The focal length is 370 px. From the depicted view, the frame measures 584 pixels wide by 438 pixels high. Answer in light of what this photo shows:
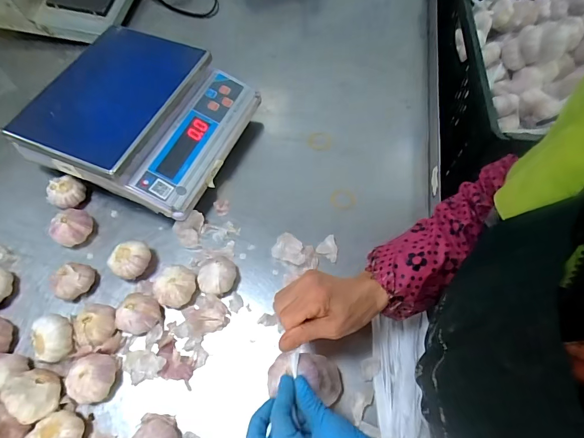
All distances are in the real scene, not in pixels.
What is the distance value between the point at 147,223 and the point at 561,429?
0.571 meters

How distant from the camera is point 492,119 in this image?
56.6cm

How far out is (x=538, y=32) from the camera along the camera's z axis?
0.716 m

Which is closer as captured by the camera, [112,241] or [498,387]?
[498,387]

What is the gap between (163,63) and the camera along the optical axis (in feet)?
2.080

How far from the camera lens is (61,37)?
0.804 m

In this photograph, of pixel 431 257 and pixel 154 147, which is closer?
pixel 431 257

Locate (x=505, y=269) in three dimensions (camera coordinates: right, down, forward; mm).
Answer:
(153, 36, 261)

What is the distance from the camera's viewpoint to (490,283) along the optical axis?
0.267m

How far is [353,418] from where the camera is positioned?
461 mm

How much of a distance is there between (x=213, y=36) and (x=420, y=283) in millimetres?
958

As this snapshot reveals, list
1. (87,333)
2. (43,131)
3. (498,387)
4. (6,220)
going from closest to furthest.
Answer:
(498,387) < (87,333) < (43,131) < (6,220)

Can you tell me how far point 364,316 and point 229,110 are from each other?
42.2 cm

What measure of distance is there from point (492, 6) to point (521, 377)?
0.830 metres

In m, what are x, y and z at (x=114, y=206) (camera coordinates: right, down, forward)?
(-0.301, -0.021, 0.620)

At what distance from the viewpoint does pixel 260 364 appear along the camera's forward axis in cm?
49.8

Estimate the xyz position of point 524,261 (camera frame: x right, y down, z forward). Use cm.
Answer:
(15.7, 2.9, 24.7)

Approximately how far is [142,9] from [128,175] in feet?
2.264

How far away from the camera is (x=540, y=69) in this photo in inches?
27.99

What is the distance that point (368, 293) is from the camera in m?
0.407

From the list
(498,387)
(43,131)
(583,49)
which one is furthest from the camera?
(583,49)

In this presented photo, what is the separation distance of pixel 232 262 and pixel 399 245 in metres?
0.244

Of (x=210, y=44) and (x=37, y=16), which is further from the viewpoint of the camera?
(x=210, y=44)
